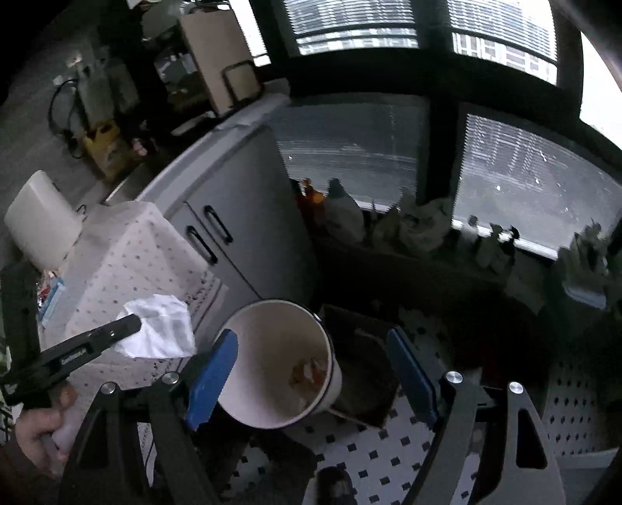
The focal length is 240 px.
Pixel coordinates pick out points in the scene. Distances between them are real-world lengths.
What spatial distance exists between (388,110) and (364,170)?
9.43 inches

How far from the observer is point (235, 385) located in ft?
1.432

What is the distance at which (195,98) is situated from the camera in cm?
50.0

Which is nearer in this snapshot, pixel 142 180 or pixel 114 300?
pixel 114 300

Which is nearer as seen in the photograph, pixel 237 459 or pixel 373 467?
pixel 373 467

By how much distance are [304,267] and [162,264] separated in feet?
2.101

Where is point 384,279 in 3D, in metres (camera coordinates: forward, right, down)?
(0.949, 0.302, 0.052)

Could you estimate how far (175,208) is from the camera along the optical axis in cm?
40.5

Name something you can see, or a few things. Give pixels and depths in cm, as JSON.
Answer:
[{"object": "bin", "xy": [272, 338], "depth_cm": 54.3}]

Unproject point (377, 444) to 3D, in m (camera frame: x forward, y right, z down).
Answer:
(0.750, 0.275, 0.731)

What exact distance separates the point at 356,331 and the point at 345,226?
367mm

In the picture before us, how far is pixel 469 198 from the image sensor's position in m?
0.606

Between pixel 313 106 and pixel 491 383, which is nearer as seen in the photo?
pixel 313 106

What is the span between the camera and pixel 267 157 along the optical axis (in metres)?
0.603

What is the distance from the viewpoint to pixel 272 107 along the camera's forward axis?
0.523 meters

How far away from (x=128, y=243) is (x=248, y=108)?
0.465 meters

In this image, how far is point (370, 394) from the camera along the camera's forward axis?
74.0cm

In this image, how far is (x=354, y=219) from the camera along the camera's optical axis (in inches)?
32.00
